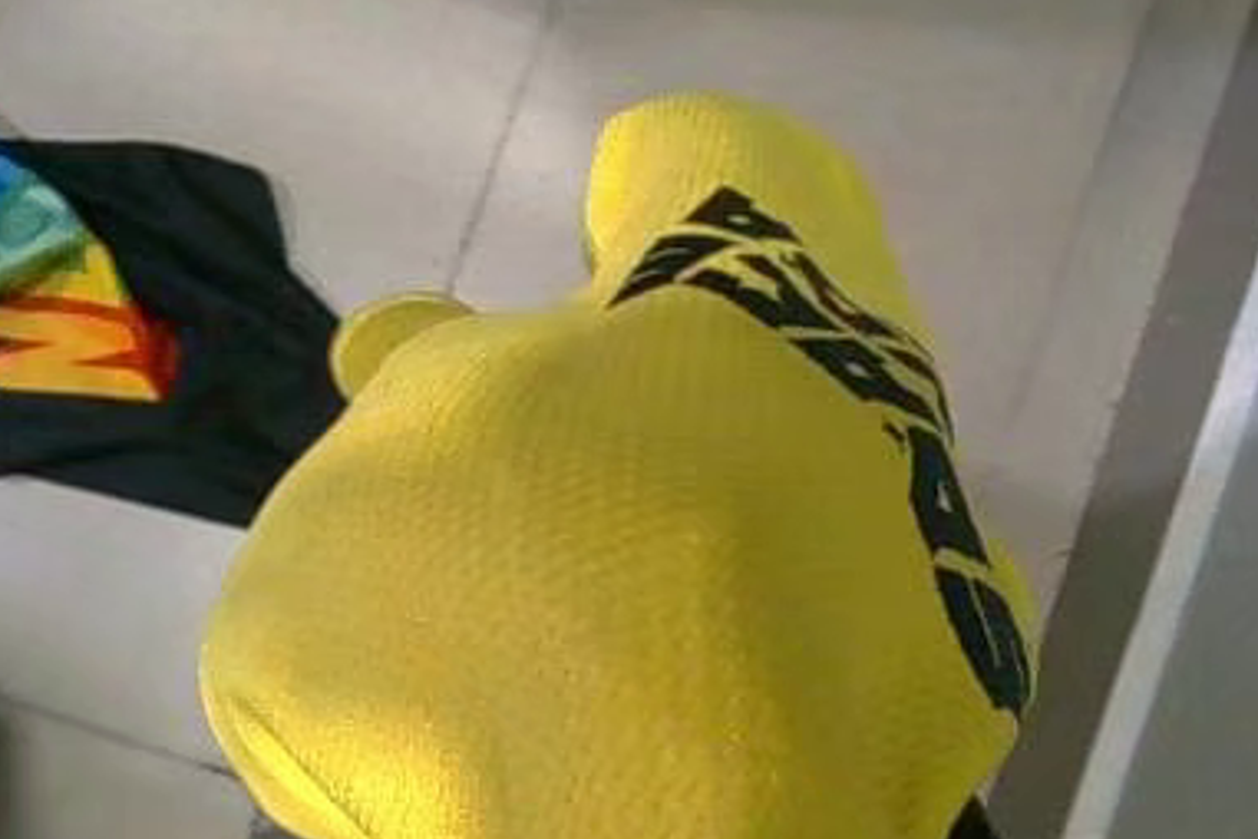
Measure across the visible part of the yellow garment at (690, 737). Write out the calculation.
Physical size: about 5.5 cm
Edge pixels: (218, 733), (1007, 741)
Size in pixels = sqrt((1007 - 218)^2 + (741 - 733)^2) = 789 px
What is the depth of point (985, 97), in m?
0.66
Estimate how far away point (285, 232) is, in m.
0.63
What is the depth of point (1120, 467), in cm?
65.0
